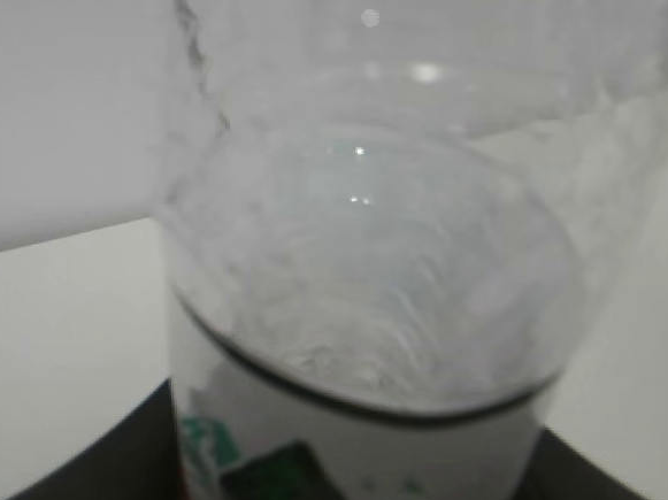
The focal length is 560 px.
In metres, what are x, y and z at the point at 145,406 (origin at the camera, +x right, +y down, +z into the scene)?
(-0.030, 0.025, 0.092)

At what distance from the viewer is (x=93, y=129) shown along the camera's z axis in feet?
1.074

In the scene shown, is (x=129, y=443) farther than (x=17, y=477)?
No

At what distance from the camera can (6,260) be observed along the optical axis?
342mm

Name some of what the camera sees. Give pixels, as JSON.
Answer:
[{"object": "bottle", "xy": [369, 260]}]

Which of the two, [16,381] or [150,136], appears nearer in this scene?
[16,381]

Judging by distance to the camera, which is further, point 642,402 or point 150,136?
point 150,136

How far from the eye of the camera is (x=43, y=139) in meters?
0.325

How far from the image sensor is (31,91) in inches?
12.04

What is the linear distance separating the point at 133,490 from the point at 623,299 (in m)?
0.239

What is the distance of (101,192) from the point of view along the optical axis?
0.356m

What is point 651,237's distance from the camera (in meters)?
0.284

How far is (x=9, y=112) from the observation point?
31.1 cm

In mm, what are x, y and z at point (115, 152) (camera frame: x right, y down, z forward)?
(-132, -59, 340)

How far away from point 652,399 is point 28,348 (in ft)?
0.906

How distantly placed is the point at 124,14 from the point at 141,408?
0.260 metres

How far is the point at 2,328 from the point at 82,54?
0.150m

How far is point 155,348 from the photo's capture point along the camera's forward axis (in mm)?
269
